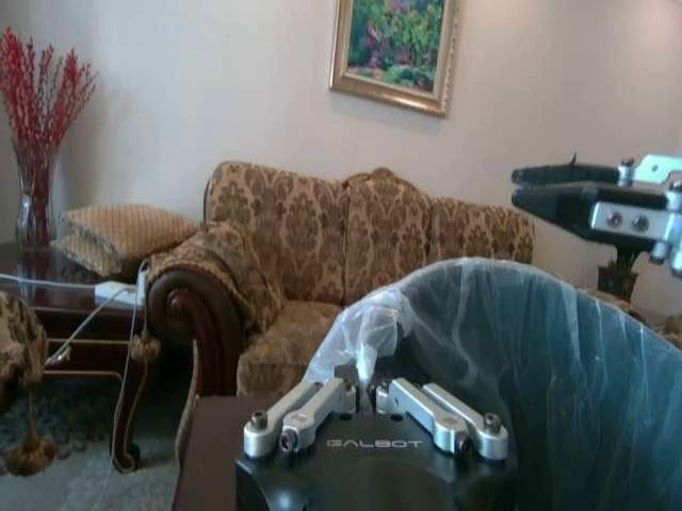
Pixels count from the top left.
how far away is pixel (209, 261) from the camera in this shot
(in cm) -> around 132.0 cm
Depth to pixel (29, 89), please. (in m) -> around 1.614 m
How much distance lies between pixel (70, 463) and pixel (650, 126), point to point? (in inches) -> around 163.7 in
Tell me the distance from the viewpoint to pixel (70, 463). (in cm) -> around 132.6 cm
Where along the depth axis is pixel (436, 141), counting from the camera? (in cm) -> around 239.5 cm
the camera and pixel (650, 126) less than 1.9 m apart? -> no
